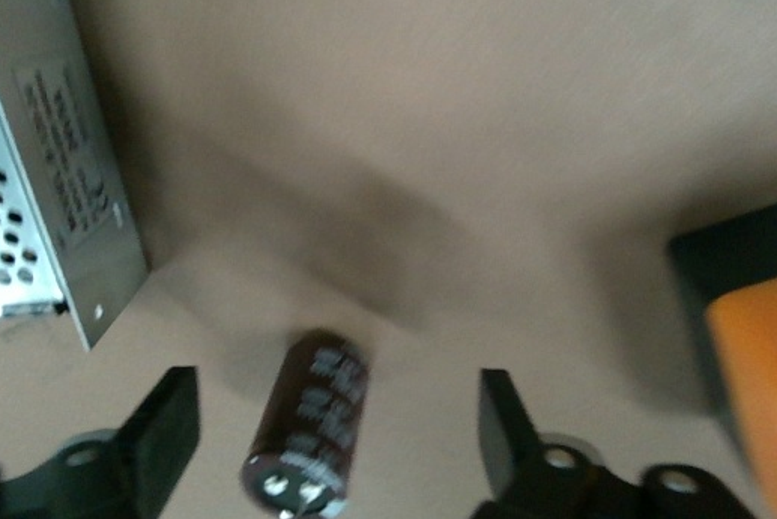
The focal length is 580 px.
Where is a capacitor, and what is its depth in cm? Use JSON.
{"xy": [298, 465], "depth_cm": 13.8}
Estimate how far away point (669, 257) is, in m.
0.171
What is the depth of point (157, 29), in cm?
15.4
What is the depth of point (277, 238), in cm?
17.6
